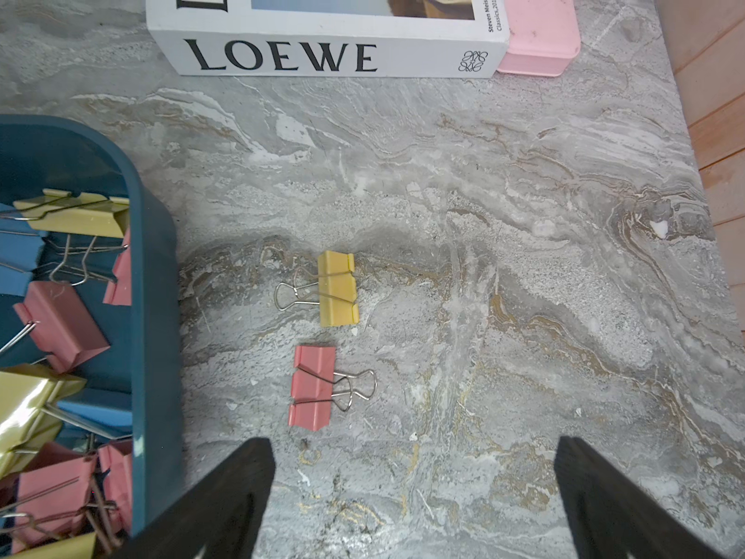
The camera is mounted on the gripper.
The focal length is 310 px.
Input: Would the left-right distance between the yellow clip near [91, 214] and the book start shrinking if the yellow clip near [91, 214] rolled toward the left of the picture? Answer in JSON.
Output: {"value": "no"}
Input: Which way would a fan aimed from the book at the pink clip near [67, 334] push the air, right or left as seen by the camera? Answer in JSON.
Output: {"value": "left"}
